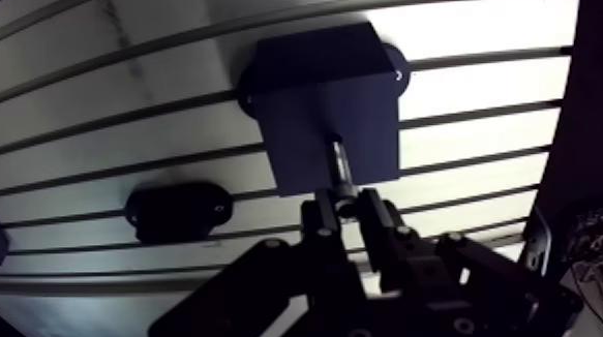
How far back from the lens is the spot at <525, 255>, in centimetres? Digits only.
41.3
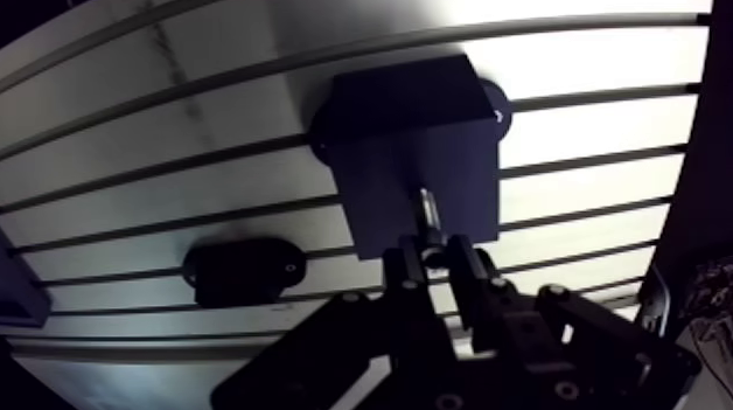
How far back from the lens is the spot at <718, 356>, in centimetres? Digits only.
170.4
